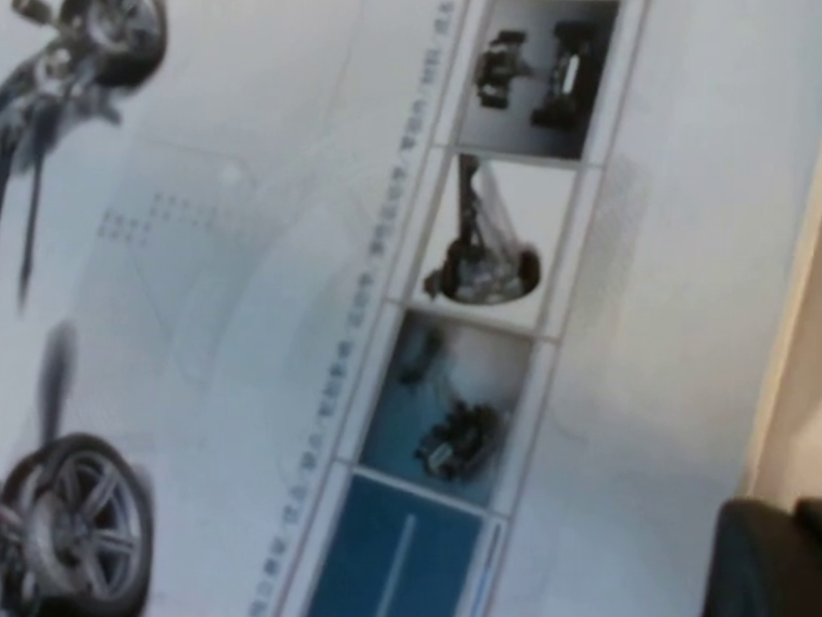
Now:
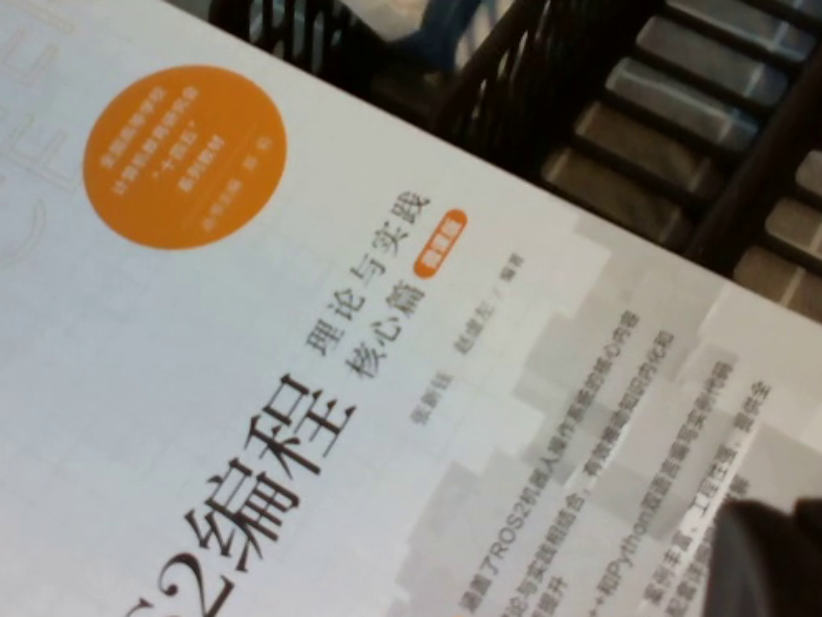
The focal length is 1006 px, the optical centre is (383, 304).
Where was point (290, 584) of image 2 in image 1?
[211, 581]
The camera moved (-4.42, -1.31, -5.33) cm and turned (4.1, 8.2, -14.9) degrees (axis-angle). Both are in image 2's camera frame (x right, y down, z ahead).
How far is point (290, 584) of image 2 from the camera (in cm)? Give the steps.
Match in image 1: (211, 581)
Lens distortion: small
Without the rotation = (211, 581) rotated by (-4.1, -8.2, 14.9) degrees = (-26, 596)
Shift in x = -26 - 290 = -316 px
Pixels from centre = -26 - 383 = -409 px
Depth = (focal length * move right - pixels from centre * move ahead) / shift = (1006 * (-4.42) - (-409) * (-5.33)) / (-316) = (-4446.52 - 2179.97) / (-316) = -6626.49 / (-316) = 21.0 cm
